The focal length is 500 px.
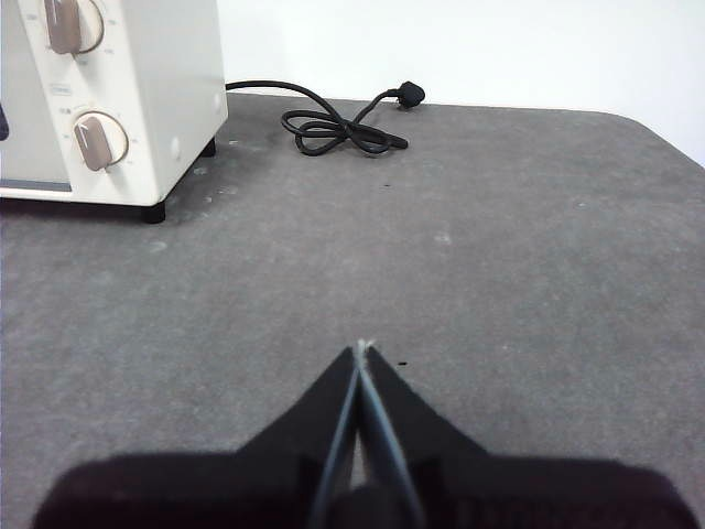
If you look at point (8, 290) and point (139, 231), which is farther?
point (139, 231)

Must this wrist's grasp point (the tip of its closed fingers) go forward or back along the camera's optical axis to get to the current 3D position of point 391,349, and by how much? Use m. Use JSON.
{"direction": "forward", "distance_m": 0.166}

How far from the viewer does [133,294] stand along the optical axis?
32.7 cm

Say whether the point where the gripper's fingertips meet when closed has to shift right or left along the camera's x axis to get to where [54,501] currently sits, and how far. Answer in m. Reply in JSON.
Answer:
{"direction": "left", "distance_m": 0.032}

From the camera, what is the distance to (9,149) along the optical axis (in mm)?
349

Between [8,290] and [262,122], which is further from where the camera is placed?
[262,122]

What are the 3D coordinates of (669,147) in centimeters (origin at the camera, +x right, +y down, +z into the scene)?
(38.6, -14.6, 62.6)

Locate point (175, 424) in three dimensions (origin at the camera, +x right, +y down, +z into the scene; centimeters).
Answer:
(-9.2, 8.0, 24.7)

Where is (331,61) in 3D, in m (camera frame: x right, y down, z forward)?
(-0.042, -0.279, 0.688)

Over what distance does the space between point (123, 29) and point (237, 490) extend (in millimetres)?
326

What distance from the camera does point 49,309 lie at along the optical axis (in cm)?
31.0

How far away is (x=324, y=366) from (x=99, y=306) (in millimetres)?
150

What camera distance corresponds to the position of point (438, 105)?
72.2 cm

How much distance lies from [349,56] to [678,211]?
445mm

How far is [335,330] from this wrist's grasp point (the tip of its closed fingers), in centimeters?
17.8

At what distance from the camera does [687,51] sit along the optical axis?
25.50 inches

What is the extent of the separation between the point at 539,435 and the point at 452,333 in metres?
0.081

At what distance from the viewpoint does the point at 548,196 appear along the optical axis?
19.09 inches

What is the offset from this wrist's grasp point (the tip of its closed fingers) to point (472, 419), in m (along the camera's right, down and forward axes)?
(0.058, 0.056, 0.126)

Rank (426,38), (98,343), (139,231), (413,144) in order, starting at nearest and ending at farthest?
(98,343) < (139,231) < (413,144) < (426,38)

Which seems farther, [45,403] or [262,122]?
[262,122]

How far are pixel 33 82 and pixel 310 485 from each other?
14.13 inches

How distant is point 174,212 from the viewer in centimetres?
41.9

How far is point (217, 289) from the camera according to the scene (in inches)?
13.26

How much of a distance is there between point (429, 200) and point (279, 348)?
235 millimetres

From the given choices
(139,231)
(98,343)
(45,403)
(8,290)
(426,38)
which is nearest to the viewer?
(45,403)

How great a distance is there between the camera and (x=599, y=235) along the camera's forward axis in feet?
1.400
